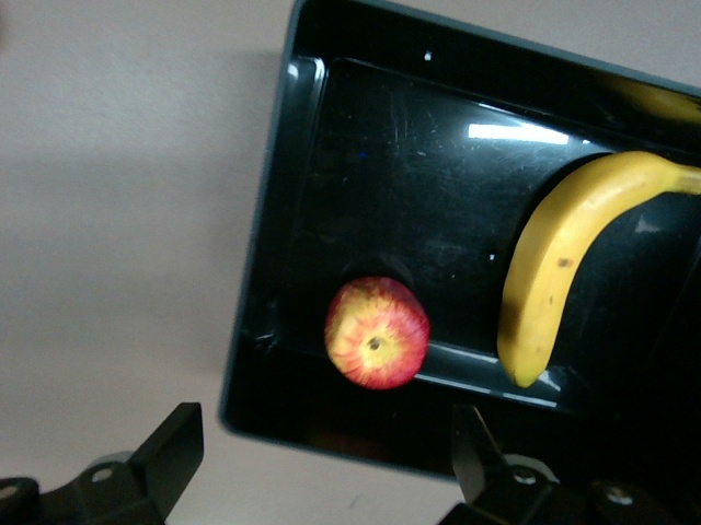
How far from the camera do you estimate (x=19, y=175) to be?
31.1cm

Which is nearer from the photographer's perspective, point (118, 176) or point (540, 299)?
point (540, 299)

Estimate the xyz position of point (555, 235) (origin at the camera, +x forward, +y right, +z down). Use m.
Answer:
(0.275, 0.131, -0.020)

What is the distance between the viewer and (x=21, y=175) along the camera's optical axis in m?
0.311

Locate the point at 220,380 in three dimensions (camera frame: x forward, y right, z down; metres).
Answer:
(0.357, -0.112, 0.095)

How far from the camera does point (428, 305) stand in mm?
331

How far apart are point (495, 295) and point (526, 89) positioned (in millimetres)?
149

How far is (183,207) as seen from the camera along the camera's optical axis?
315 millimetres

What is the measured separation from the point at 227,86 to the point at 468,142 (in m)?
0.171

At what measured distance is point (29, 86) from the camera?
29.4 cm

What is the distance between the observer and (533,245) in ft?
0.937

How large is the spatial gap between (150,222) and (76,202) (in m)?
0.057

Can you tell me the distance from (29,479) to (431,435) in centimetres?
23.8

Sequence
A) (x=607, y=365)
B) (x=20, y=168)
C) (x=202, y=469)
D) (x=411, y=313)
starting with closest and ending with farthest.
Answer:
(x=411, y=313) → (x=20, y=168) → (x=607, y=365) → (x=202, y=469)

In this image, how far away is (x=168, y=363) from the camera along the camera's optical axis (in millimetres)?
353

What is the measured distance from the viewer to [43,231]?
0.323 m

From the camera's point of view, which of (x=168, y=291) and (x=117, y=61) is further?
(x=168, y=291)
